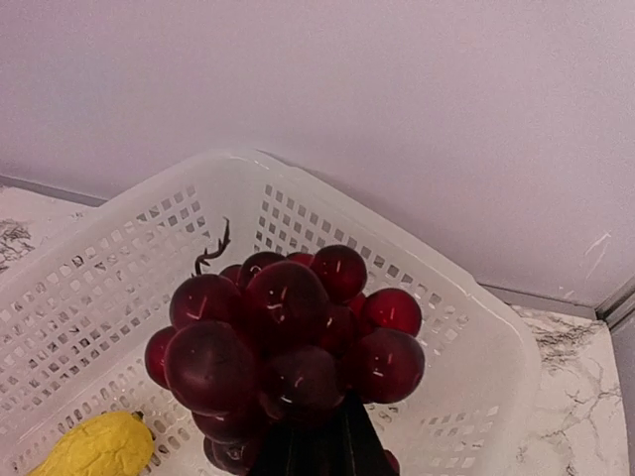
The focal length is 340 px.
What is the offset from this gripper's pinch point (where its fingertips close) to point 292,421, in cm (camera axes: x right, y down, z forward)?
(-0.5, -0.7, -2.1)

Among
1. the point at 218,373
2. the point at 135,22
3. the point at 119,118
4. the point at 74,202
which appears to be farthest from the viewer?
the point at 74,202

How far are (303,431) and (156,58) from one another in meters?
0.276

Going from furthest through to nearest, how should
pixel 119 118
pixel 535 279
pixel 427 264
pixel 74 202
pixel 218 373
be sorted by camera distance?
pixel 74 202
pixel 535 279
pixel 119 118
pixel 427 264
pixel 218 373

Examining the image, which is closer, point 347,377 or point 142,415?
point 347,377

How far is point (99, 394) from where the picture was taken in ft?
0.667

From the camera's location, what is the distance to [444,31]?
0.181 metres

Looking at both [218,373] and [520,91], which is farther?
[520,91]

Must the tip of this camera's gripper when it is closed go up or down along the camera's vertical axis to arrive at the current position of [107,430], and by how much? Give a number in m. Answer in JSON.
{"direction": "down", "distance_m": 0.062}

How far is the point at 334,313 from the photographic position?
9.4cm

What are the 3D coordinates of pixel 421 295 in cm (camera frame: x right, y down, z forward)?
(6.7, 3.6, 19.6)

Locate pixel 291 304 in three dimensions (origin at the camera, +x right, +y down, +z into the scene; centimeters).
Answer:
(-0.4, 1.7, 8.2)

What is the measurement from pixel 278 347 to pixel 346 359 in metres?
0.019

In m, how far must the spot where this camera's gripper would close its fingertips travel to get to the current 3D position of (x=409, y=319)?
0.040

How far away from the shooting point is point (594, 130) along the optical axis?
0.622 ft

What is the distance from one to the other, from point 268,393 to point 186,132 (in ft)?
0.849

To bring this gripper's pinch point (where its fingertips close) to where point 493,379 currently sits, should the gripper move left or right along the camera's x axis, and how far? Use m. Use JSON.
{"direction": "right", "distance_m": 0.100}

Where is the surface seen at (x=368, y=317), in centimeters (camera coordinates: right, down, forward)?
(1.8, 2.6, 10.3)

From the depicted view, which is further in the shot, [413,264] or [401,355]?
[413,264]

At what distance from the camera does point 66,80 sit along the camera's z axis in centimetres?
25.7

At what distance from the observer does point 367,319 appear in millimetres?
103

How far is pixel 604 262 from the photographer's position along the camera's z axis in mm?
269

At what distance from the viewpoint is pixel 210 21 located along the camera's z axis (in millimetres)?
205

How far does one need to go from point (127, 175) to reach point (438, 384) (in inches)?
13.70

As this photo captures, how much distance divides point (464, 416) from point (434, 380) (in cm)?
4.7

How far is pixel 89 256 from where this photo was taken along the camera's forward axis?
187mm

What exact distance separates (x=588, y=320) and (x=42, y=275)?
0.506 metres
